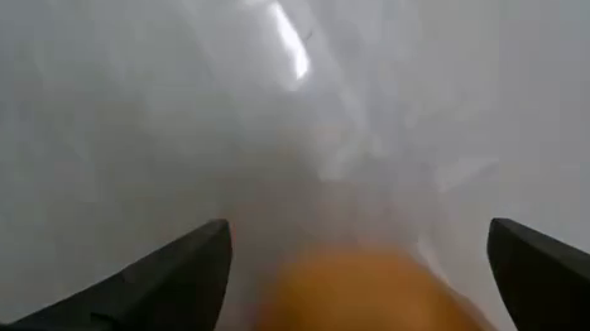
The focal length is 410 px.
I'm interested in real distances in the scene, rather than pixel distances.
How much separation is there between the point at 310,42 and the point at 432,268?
0.318 ft

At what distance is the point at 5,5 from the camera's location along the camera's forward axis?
135 mm

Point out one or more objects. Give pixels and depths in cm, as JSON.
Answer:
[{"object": "orange fruit", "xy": [374, 317], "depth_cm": 14.3}]

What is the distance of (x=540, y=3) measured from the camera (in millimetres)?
154

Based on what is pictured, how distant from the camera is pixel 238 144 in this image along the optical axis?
0.476 feet

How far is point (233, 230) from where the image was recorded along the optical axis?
0.480ft

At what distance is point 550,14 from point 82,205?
7.36 inches

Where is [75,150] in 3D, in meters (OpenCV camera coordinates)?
(-0.073, -0.005, 0.140)

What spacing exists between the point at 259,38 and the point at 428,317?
0.118 meters

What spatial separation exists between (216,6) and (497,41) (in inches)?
4.15

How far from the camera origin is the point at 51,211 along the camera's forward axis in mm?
140

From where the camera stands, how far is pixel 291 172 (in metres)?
0.147

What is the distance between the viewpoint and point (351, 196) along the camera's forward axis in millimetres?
150

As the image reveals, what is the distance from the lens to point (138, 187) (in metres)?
0.142

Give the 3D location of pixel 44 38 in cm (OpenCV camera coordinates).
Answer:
(-8.1, -4.1, 13.7)
